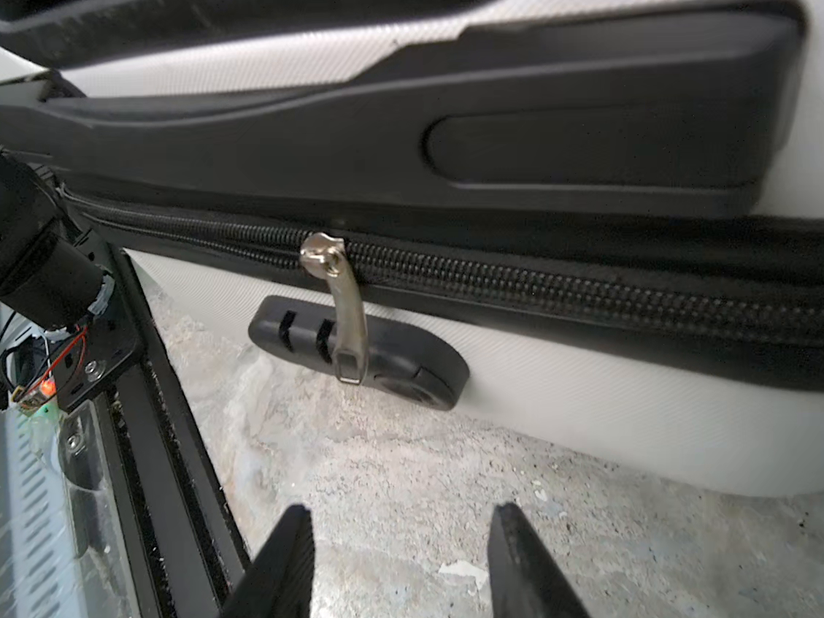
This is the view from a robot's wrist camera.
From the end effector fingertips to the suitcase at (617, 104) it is 3in.
